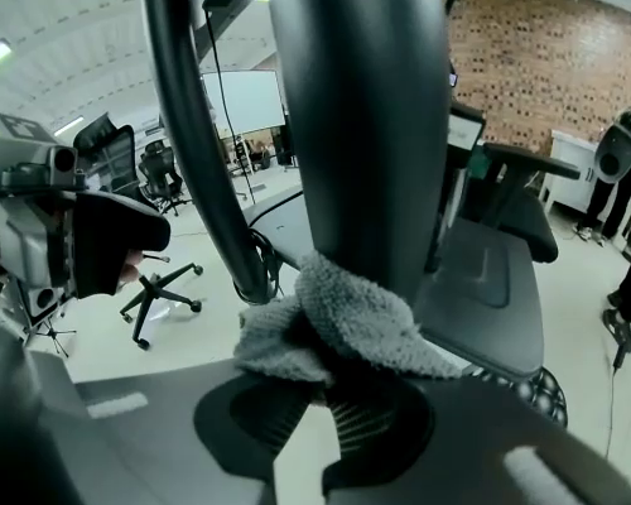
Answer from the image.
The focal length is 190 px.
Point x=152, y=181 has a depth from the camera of 2.26 metres.
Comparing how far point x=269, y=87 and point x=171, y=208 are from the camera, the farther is point x=171, y=208.
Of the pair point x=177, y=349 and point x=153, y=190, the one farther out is point x=153, y=190.
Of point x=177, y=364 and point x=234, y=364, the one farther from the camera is point x=177, y=364.
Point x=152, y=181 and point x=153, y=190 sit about 0.15 metres from each other.
